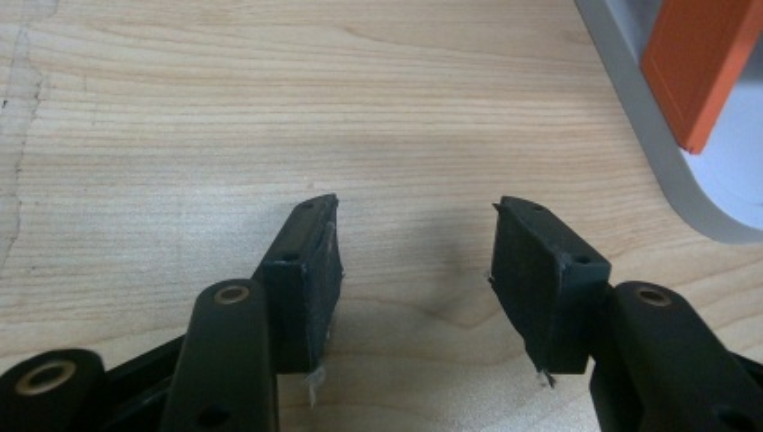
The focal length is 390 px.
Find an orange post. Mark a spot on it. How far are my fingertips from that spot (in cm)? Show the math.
Where the fingertips would meet: at (414, 242), depth ~ 11.4 cm
Orange post: at (706, 33), depth ~ 11.9 cm
Ahead = object depth - fingertip depth = 11.9 - 11.4 = 0.5 cm
Right of the fingertips ~ 9.0 cm
Down from the fingertips ~ -6.4 cm
Straight-line distance = sqrt(ahead**2 + right**2 + down**2) = sqrt(0.5**2 + 9.0**2 + (-6.4)**2) = 11.1 cm
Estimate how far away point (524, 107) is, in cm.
14.4
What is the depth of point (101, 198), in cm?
10.7
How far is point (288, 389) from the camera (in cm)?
9.7
